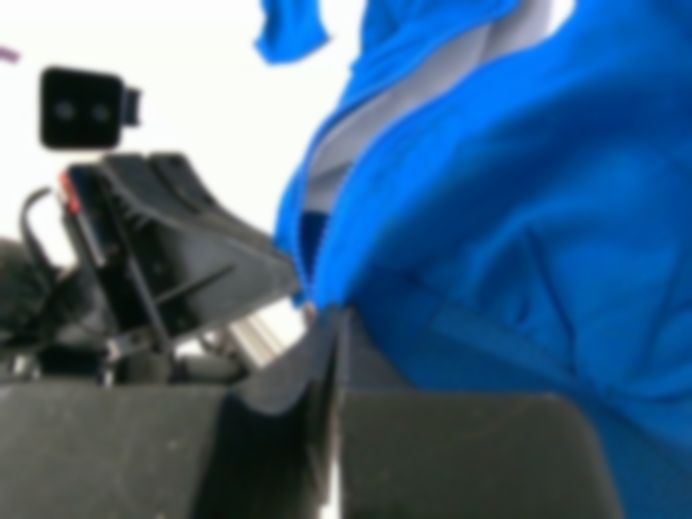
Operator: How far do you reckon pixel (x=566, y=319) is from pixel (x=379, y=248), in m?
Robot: 0.067 metres
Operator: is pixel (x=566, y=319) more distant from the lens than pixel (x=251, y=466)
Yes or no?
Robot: yes
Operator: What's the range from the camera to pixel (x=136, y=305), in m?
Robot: 0.226 metres
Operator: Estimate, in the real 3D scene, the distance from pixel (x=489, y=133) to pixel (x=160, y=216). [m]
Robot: 0.150 metres
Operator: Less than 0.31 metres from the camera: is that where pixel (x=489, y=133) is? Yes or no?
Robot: yes
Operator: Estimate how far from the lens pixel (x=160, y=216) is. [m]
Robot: 0.205 metres
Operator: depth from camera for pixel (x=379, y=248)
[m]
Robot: 0.145 metres
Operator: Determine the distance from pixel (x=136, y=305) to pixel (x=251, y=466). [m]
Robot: 0.208 metres
